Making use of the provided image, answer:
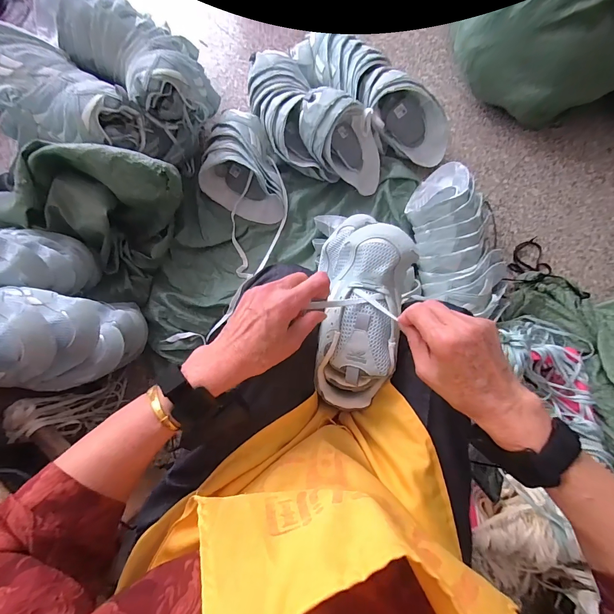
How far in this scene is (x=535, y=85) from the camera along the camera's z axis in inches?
34.71

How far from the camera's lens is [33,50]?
68.0cm

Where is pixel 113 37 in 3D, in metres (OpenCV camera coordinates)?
(-0.411, -0.575, 0.687)

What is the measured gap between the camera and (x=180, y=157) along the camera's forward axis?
87.6 centimetres

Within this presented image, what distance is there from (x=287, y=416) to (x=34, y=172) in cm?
72.4

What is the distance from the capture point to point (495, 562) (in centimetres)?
68.6

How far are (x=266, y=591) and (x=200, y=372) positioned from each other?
0.17 metres

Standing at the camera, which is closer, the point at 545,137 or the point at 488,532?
the point at 488,532

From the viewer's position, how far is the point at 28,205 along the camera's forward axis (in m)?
0.68

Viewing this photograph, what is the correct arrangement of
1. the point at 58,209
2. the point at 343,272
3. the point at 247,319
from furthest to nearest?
1. the point at 58,209
2. the point at 343,272
3. the point at 247,319

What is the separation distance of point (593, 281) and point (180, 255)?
110.4 cm

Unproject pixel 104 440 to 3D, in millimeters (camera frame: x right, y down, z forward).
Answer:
(-171, 113, 273)

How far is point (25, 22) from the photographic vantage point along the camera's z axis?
1041 millimetres

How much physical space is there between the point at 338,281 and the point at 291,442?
21.2cm

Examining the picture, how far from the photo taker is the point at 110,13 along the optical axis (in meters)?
0.69

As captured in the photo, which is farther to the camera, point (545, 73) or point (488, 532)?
point (545, 73)

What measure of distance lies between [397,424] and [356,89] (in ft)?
2.80

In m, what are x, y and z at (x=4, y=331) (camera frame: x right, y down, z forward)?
(-0.455, 0.036, 0.485)

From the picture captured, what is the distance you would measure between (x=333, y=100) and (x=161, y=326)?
0.69 meters

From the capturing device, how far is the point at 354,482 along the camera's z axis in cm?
33.3

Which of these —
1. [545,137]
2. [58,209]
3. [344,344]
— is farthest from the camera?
[545,137]

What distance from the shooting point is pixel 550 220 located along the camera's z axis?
907 millimetres

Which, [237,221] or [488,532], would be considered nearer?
[488,532]
